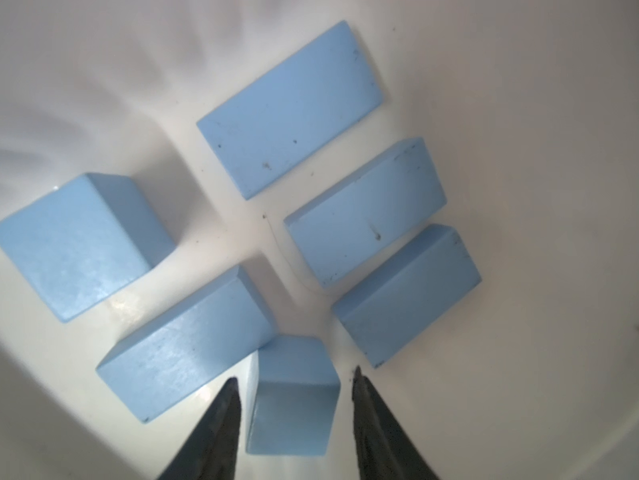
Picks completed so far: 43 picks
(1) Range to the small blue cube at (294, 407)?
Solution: 8.9 cm
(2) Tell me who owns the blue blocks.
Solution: I can't tell who owns the blue blocks from the photo.
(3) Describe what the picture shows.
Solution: Light blue blocks are scattered on a pale surface that looks like the inside of a white container, with dark gripper fingers at the bottom edge around one of the blocks.
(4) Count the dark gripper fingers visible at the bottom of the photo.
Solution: There are two dark gripper fingers.
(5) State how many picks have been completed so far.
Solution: 43 picks have been completed so far.
